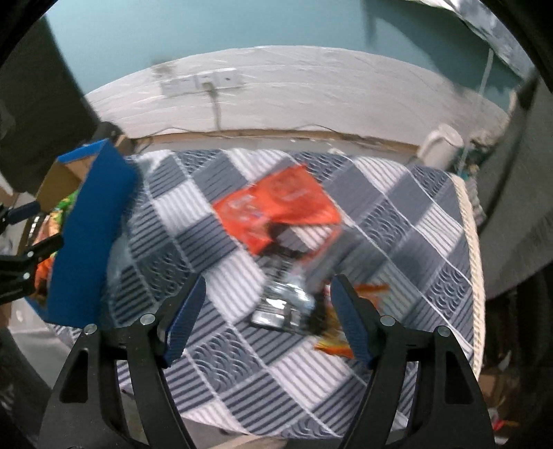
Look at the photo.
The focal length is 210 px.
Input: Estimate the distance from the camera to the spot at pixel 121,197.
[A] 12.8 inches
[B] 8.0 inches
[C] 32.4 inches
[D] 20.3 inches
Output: [A]
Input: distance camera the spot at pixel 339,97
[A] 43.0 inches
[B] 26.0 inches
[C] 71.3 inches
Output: [B]
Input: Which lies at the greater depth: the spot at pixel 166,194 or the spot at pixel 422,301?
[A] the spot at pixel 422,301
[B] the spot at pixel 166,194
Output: [B]
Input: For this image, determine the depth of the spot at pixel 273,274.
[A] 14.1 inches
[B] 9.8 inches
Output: [B]
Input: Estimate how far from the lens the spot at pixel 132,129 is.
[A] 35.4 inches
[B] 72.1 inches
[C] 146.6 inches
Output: [A]
